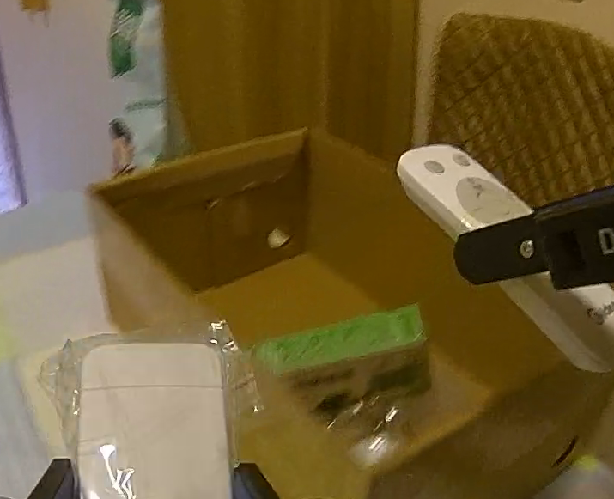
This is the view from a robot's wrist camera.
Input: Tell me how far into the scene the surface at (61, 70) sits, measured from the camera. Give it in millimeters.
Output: 1011mm
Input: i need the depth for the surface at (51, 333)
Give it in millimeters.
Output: 510mm
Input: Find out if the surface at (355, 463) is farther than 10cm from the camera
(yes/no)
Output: Yes
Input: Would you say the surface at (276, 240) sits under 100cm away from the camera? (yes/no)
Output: Yes
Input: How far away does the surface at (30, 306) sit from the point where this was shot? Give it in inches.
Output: 21.3in
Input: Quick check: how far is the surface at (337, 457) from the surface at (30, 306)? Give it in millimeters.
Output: 394mm
